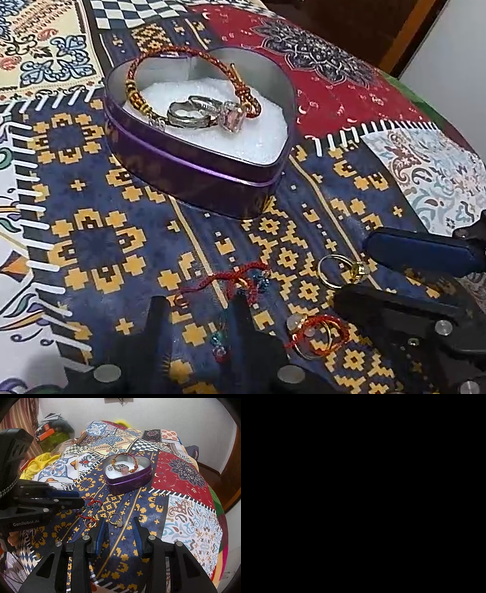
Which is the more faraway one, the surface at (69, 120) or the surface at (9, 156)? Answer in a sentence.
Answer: Measured from the camera, the farther of the surface at (69, 120) and the surface at (9, 156) is the surface at (69, 120).
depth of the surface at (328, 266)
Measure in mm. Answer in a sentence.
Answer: From the lens, the surface at (328, 266) is about 158 mm away.
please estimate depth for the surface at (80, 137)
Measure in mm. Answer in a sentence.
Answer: In camera coordinates, the surface at (80, 137) has a depth of 172 mm.
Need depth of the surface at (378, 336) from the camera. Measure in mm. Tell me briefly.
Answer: The scene depth at the surface at (378, 336) is 126 mm.
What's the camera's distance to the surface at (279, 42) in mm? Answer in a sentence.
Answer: In camera coordinates, the surface at (279, 42) has a depth of 275 mm.
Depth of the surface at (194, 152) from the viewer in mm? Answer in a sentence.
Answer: From the viewpoint of this photo, the surface at (194, 152) is 141 mm away.
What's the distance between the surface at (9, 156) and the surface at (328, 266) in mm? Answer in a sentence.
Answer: The estimated distance from the surface at (328, 266) to the surface at (9, 156) is 167 mm.
